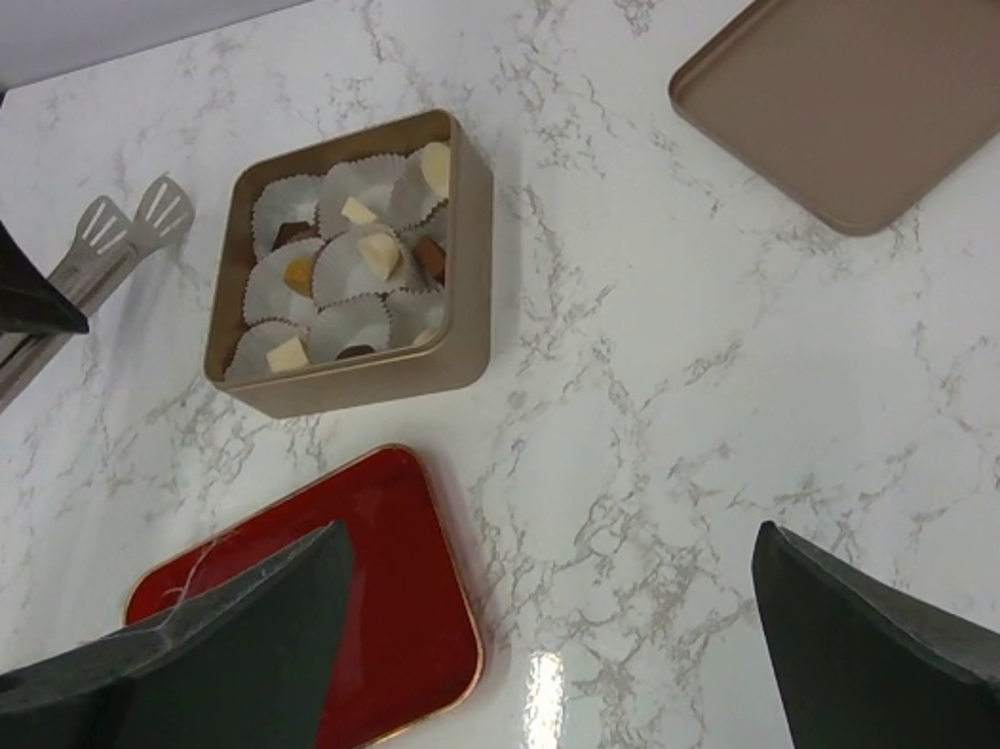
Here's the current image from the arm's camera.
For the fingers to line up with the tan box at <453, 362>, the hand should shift 6.1 cm left.
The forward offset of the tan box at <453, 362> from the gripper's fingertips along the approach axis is 25.5 cm.
